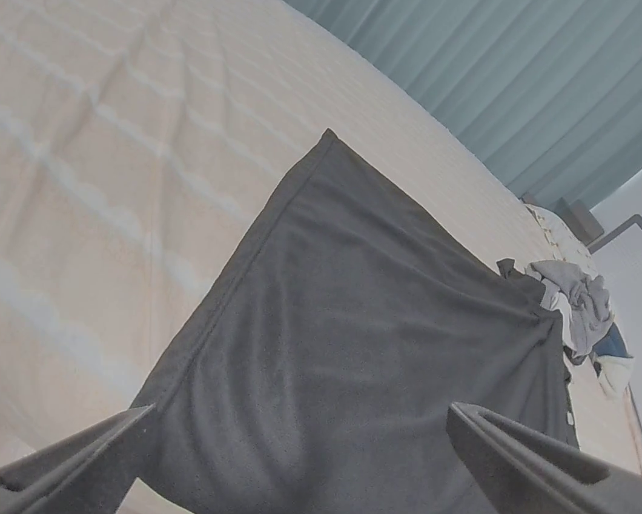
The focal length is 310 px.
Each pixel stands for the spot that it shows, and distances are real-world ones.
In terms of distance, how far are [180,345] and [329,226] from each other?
0.171 m

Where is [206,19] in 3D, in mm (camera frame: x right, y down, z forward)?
(-198, -426, 458)

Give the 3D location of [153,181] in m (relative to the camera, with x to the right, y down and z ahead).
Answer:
(-0.119, -0.054, 0.204)

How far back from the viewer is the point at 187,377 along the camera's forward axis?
145 millimetres

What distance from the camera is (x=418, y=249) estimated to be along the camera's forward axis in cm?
36.2

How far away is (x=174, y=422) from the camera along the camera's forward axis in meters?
0.130

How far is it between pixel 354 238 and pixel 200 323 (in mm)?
171

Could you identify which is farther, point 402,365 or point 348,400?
point 402,365

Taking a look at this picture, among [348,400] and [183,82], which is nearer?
[348,400]

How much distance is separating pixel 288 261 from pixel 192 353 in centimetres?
9.9

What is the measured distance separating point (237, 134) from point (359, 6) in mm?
1498

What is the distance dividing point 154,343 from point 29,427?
0.251 ft

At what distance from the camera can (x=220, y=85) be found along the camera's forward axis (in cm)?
33.4

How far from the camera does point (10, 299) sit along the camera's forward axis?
0.112 m

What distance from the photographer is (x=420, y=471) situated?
0.189 metres

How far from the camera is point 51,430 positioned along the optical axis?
0.107 meters

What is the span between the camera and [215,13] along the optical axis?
0.508 m

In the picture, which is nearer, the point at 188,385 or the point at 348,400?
the point at 188,385

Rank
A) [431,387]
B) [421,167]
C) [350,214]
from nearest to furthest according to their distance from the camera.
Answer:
[431,387] < [350,214] < [421,167]

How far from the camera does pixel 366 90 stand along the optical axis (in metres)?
0.756

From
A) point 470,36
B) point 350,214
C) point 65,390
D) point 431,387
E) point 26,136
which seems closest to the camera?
point 65,390

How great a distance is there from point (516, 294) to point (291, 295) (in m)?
0.450

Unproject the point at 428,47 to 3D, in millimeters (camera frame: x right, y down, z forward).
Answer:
(534, -1012, 1327)
